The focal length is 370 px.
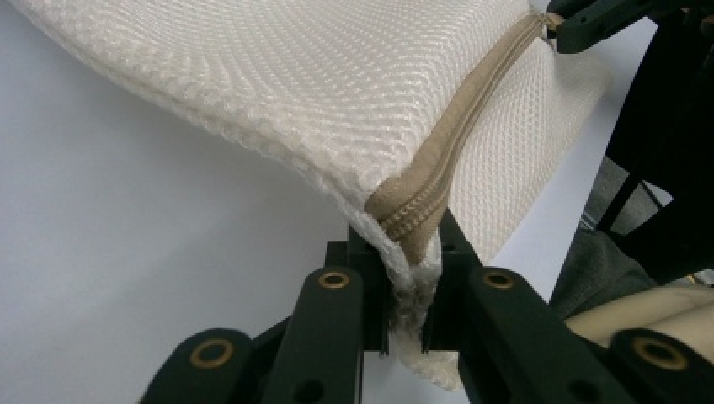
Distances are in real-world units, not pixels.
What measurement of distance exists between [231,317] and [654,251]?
408 millimetres

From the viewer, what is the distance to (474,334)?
0.070 m

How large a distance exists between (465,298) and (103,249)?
11.0 centimetres

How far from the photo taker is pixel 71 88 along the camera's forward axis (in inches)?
5.25

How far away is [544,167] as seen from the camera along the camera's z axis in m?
0.180

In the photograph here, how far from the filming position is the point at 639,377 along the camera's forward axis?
50 mm

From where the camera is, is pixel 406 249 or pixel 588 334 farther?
pixel 588 334

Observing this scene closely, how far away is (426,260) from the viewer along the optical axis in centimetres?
7.6

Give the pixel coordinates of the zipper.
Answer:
(472, 101)

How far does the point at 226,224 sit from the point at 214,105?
5.9 cm

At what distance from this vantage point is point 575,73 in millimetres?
222

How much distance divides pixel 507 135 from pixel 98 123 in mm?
172

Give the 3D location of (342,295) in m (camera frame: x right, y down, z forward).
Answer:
(-0.003, 0.017, 0.066)

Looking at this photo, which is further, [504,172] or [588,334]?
[588,334]

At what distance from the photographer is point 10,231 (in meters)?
0.108

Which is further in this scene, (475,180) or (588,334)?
(588,334)

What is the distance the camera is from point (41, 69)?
133 millimetres

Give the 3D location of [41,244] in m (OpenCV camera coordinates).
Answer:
(-0.095, 0.013, 0.110)
